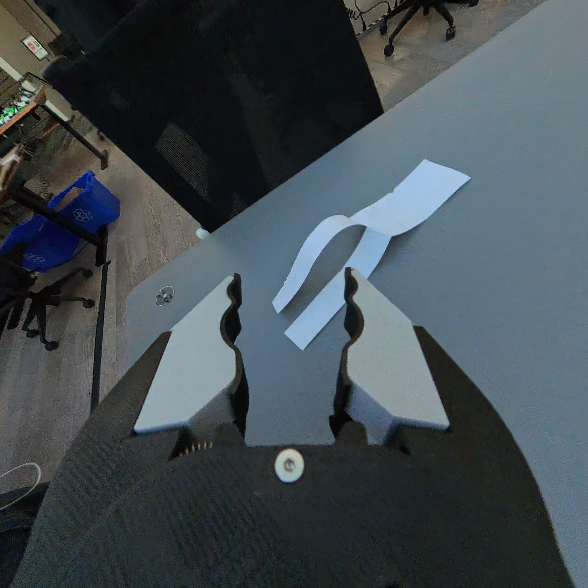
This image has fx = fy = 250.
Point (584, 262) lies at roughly 20 cm from the camera.
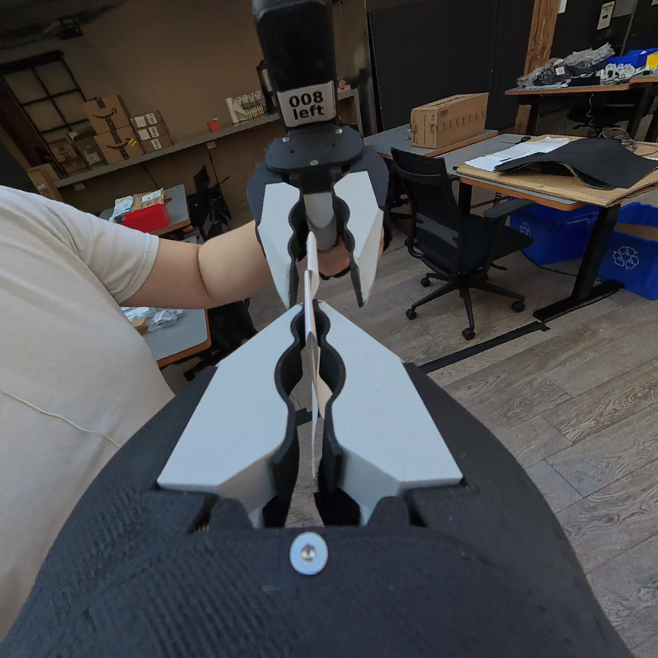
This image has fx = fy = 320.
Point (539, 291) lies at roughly 213 cm from the camera.
